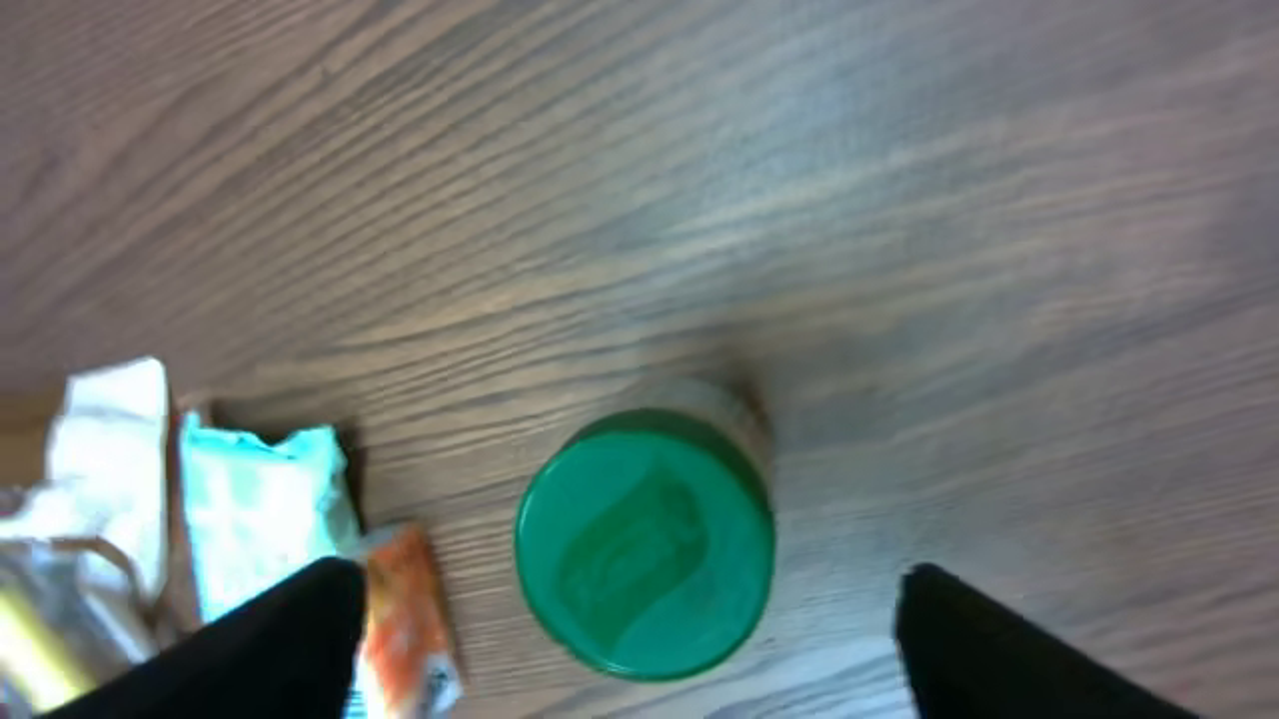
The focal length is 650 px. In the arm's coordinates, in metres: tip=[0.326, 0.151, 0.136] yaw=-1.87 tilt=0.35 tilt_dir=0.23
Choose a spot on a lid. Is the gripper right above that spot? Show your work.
Lid: pixel (644, 544)
Going straight down, the gripper lands at: (669, 502)
Offset right in the picture ≈ -0.006 m
Offset up in the picture ≈ -0.009 m
Picture right, in the arm's axes = (cos(yaw), sin(yaw)) = (cos(-1.87), sin(-1.87)) = (-0.295, -0.956)
Picture up, in the arm's axes = (-sin(yaw), cos(yaw)) = (0.956, -0.295)
Move = offset right · picture right + offset up · picture up = -0.006 · (-0.295, -0.956) + (-0.009) · (0.956, -0.295) = (-0.007, 0.008) m
New position = tip + move = (0.326, 0.151) + (-0.007, 0.008) = (0.319, 0.159) m
Distance to move = √((-0.007)² + 0.008²) = 0.011 m
Lined up (within 0.02 m)? 0.011 < 0.02, so yes
